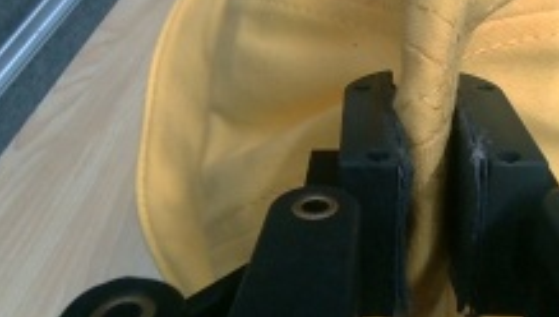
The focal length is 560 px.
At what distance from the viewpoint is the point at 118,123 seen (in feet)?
1.586

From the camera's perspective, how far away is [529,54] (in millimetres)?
129

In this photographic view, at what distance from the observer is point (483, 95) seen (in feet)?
0.312

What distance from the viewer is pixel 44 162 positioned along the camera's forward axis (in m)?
0.485

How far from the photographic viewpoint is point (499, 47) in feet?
0.428

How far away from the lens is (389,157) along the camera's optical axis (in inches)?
3.16

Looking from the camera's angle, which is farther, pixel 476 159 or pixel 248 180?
pixel 248 180

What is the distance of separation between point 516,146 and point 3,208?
1.550 ft

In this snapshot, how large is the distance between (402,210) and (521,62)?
71 mm

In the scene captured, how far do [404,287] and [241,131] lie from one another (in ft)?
0.283

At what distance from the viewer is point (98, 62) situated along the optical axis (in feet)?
1.662

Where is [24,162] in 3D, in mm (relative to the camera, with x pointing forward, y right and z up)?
(488, -204, -1)

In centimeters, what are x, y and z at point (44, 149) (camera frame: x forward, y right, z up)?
(48.8, -18.9, 0.9)

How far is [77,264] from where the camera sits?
45.2 centimetres

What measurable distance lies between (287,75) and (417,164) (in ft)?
0.217

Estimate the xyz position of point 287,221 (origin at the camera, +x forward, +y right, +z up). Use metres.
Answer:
(0.072, 0.001, -0.008)

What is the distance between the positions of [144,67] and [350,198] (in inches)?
17.57

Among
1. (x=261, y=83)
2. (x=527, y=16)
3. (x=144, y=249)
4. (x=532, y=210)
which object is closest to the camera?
(x=532, y=210)

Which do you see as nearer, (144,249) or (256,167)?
(256,167)

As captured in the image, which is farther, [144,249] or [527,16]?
[144,249]

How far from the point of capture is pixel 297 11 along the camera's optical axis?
14.4 centimetres

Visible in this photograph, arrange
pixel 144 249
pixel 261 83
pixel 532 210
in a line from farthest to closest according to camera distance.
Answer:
pixel 144 249 → pixel 261 83 → pixel 532 210

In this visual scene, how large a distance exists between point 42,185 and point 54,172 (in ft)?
0.043
